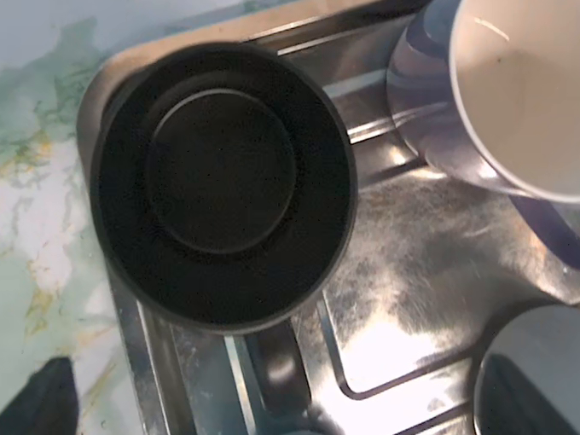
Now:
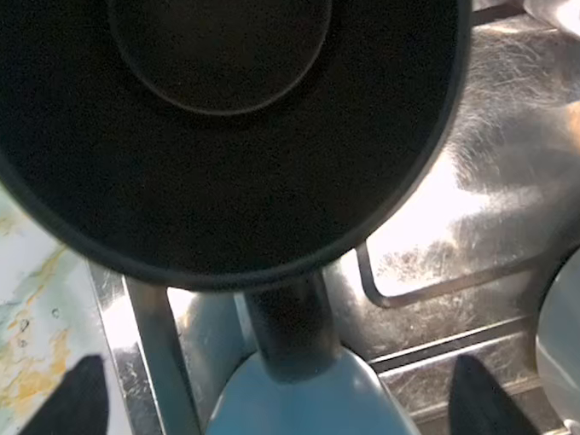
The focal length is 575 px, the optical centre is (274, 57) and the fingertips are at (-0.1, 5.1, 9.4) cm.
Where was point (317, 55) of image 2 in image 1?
[288, 205]
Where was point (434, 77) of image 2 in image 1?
[342, 207]
